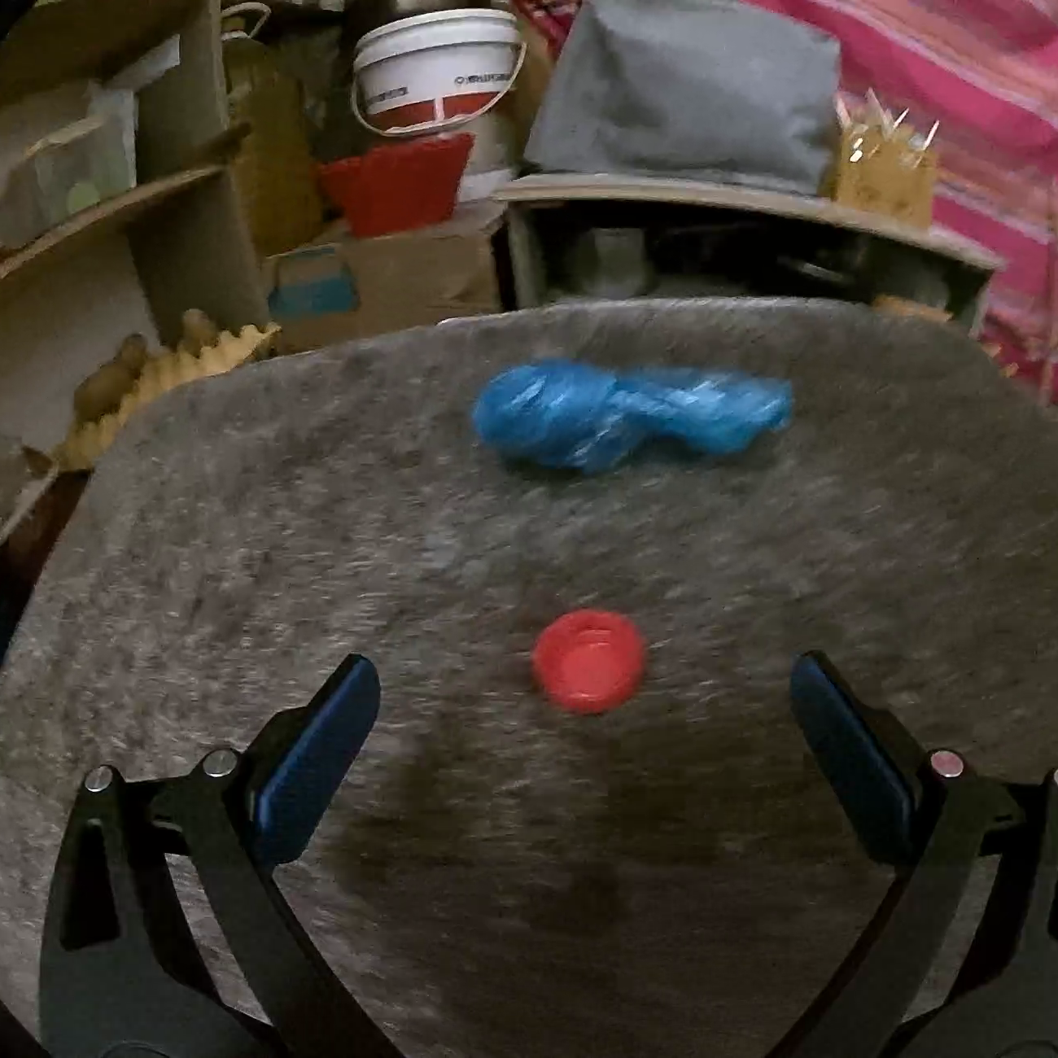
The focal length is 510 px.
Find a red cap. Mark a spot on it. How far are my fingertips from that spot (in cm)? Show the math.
Where the fingertips would meet: at (581, 650), depth: about 13.1 cm
Red cap: at (588, 672), depth: about 13.7 cm
Ahead = object depth - fingertip depth = 13.7 - 13.1 = 0.6 cm
Right of the fingertips: about 0.2 cm
Down from the fingertips: about 0.8 cm
Total distance = sqrt(ahead^2 + right^2 + down^2) = sqrt(0.6^2 + 0.2^2 + 0.8^2) = 1.0 cm
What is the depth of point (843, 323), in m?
0.321
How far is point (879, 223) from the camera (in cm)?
51.2
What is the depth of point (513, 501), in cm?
20.2
